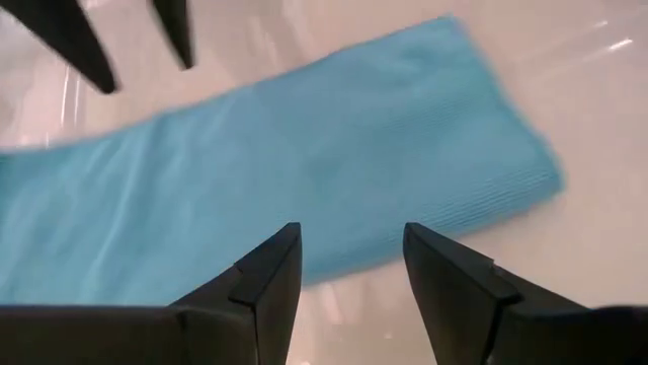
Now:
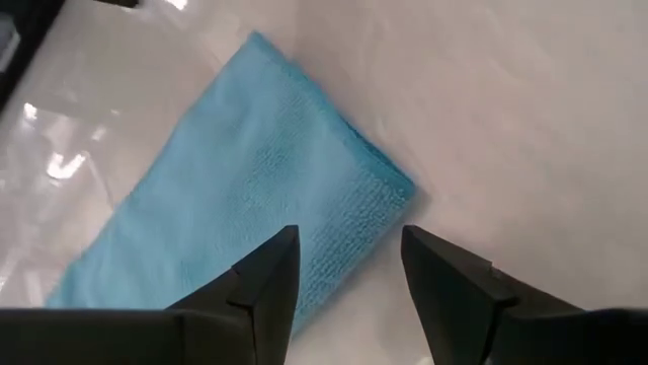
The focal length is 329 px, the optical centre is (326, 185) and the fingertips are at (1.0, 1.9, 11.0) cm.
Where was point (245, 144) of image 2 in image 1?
[407, 101]
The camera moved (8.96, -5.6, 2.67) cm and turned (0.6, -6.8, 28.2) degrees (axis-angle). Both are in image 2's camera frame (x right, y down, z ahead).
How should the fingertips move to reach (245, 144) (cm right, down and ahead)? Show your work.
Same point in image 1: (407, 101)
Lens distortion: small
With the camera's turn undone = (407, 101) rotated by (-0.6, 6.8, -28.2) degrees = (397, 64)
Parallax in x = 397 − 245 = 152 px
Pixels from centre = 397 − 326 = 71 px
Depth = (focal length × move right − pixels from centre × move ahead) / parallax = (329 × 8.96 − 71 × 2.67) / 152 = (2947.84 − 189.57) / 152 = 2758.27 / 152 = 18.1 cm
Right of the camera = (x − centre x) × depth / focal length = (245 − 326) × 18.1 / 329 = -4.5 cm
Down from the camera = (y − centre y) × depth / focal length = (144 − 185) × 18.1 / 329 = -2.3 cm
From the fingertips = (right, down, depth) − fingertips = (-4.5, -2.3, 18.1) − (1.0, 1.9, 11.0) = (-5.5, -4.2, 7.1) cm
Between the fingers? no
